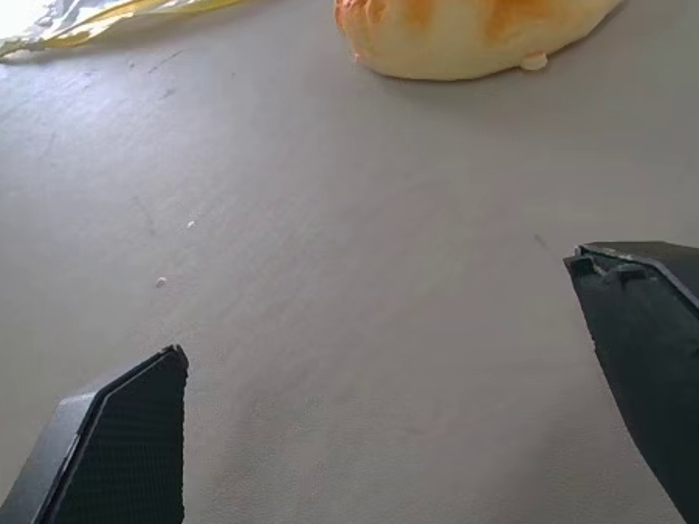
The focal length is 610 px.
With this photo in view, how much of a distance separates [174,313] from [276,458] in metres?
0.062

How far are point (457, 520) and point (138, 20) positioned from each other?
305mm

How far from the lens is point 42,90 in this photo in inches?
12.63

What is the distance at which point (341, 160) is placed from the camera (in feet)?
0.666

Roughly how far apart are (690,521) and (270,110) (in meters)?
0.198

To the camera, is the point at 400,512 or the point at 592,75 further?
the point at 592,75

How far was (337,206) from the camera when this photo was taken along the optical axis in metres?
0.189

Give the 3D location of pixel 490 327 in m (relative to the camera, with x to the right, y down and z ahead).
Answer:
(0.033, 0.015, 0.146)

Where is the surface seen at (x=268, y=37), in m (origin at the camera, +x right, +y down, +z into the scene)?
(-0.036, -0.102, 0.278)

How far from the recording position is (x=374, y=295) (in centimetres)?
16.2

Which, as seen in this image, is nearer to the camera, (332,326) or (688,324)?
(688,324)

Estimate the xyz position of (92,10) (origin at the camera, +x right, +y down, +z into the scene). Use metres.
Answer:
(-0.152, -0.149, 0.357)

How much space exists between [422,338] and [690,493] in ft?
0.264

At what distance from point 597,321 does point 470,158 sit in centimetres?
9.8

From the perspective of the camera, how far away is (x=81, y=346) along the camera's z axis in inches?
7.24

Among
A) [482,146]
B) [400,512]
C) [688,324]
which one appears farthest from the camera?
[482,146]

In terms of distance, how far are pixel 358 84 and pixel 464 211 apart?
0.084 meters

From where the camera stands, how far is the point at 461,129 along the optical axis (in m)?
0.193

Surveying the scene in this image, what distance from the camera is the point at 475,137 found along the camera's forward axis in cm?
18.9

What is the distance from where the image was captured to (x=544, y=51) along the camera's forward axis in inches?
7.70

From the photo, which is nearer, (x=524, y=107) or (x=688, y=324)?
(x=688, y=324)

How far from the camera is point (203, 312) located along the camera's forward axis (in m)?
0.177

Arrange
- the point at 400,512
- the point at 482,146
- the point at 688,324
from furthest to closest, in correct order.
the point at 482,146
the point at 400,512
the point at 688,324
